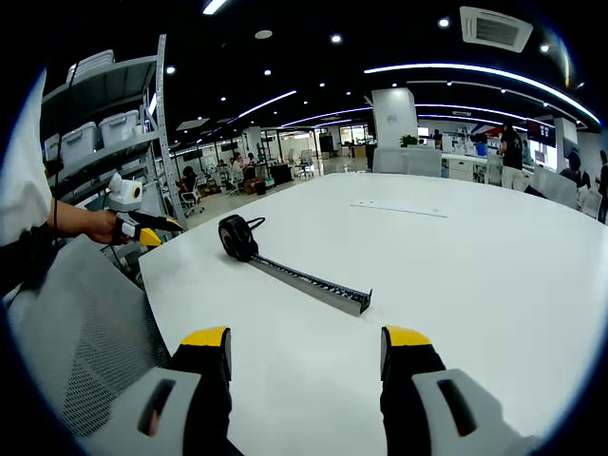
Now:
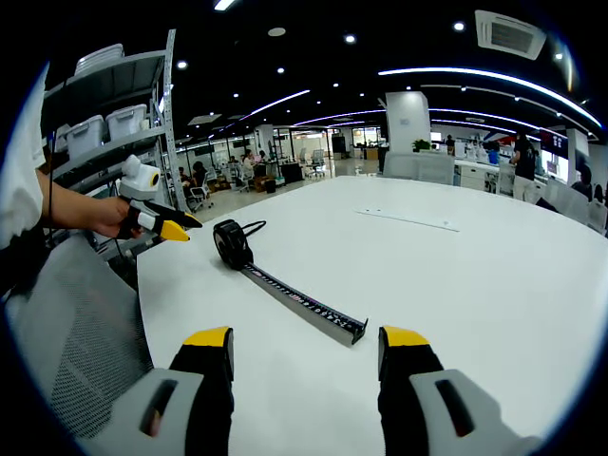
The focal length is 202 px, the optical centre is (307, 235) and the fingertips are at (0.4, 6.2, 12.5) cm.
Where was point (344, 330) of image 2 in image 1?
[351, 301]
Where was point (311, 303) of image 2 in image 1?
[319, 283]
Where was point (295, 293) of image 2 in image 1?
[303, 275]
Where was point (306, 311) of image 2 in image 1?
[314, 291]
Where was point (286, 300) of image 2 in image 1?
[294, 284]
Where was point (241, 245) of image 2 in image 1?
[247, 238]
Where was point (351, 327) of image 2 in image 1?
[357, 298]
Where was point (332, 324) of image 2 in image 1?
[340, 298]
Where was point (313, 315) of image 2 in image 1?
[322, 293]
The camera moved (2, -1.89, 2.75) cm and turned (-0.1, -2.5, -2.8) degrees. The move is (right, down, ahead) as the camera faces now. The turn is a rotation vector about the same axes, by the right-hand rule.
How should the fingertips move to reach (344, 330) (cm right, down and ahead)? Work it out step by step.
Same point in image 1: (351, 301)
Lens distortion: too large to triangulate
Estimated depth: about 19.1 cm
Right of the camera: about 3.9 cm
Down from the camera: about 9.9 cm
Offset = (right, down, depth) - fingertips = (3.9, 9.9, 19.1) - (0.4, 6.2, 12.5) = (3.5, 3.7, 6.6) cm
Would the fingertips close on that exact spot? no
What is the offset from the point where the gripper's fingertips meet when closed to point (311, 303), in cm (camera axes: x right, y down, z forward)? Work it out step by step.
Same point in image 1: (319, 283)
Lens distortion: too large to triangulate
Estimated depth: about 24.3 cm
Right of the camera: about 0.5 cm
Down from the camera: about 8.6 cm
Offset = (right, down, depth) - fingertips = (0.5, 8.6, 24.3) - (0.4, 6.2, 12.5) = (0.1, 2.4, 11.8) cm
Would the fingertips close on that exact spot? no
